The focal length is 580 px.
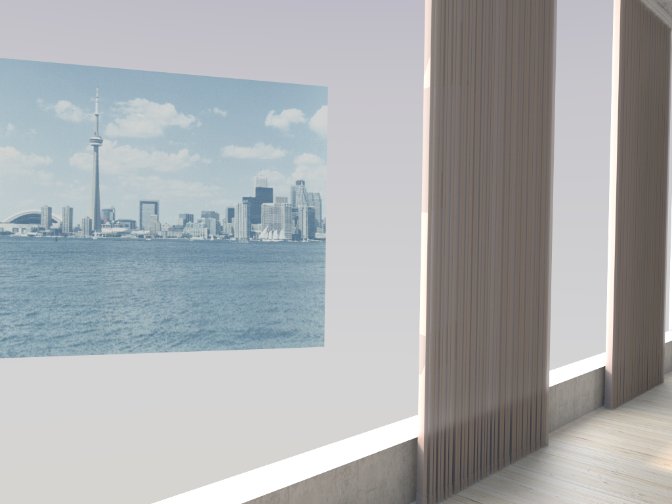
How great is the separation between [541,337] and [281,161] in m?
29.9

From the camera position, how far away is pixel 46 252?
2909 centimetres

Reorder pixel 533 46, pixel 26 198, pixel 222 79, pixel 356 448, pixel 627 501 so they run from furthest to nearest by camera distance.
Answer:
pixel 222 79 > pixel 26 198 > pixel 533 46 > pixel 627 501 > pixel 356 448

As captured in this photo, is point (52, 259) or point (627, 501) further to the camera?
point (52, 259)

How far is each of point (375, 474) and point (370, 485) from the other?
0.15 feet

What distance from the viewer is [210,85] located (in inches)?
1223

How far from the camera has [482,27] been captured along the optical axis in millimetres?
2530

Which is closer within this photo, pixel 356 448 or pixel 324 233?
pixel 356 448

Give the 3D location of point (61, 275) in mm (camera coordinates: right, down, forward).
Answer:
(-13834, 1207, 29315)

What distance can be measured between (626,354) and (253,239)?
94.1 ft

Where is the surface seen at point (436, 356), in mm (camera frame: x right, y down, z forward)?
(401, 420, 2333)

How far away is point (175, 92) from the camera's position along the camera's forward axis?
3059 centimetres

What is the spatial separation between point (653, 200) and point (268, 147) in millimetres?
28827

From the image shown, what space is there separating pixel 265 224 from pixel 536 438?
29.5 metres

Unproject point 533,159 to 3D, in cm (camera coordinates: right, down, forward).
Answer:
(98, -46, 290)

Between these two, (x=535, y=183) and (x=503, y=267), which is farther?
(x=535, y=183)

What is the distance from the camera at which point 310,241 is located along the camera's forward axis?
3268 cm

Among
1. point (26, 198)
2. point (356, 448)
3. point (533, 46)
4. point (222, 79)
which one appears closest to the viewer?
point (356, 448)

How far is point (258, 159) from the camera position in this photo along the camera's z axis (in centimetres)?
3182

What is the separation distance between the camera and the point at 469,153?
2.48 m

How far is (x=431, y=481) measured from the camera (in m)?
2.32

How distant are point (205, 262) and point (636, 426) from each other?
1147 inches

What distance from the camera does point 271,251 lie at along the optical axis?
3211 centimetres
